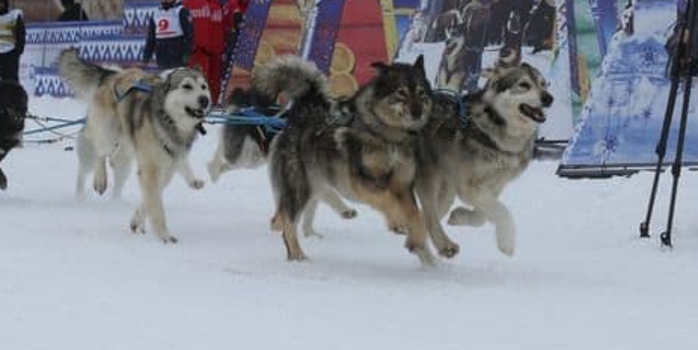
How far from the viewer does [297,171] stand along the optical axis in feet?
17.9

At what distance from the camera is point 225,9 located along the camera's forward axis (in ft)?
46.9

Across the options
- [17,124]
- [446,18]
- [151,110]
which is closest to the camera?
[151,110]

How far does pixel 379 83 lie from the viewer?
17.0 feet

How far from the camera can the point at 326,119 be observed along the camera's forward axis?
5.37 m

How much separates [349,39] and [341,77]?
12.4 inches

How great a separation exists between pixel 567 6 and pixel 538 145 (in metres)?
0.95

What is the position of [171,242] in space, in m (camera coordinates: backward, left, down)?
(-6.08, 0.76, 0.29)

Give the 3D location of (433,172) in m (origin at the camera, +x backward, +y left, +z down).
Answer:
(-5.40, -0.32, -0.01)

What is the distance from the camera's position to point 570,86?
939 cm

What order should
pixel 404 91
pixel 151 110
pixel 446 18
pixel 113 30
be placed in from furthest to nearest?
1. pixel 113 30
2. pixel 446 18
3. pixel 151 110
4. pixel 404 91

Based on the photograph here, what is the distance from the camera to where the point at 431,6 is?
1006 centimetres

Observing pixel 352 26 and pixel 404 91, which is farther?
pixel 352 26

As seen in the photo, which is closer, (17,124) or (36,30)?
(17,124)

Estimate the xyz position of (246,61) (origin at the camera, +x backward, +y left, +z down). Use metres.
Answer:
(-13.14, 0.95, -1.06)

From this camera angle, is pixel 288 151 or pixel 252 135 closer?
pixel 288 151

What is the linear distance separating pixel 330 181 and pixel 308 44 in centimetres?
642

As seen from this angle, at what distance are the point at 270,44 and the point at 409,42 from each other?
3.05 m

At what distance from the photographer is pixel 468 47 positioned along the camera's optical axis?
9.85 m

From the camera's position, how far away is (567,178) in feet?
26.4

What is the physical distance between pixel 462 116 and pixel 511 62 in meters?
4.21

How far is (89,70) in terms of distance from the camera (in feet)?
24.7

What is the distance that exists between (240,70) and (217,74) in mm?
1201
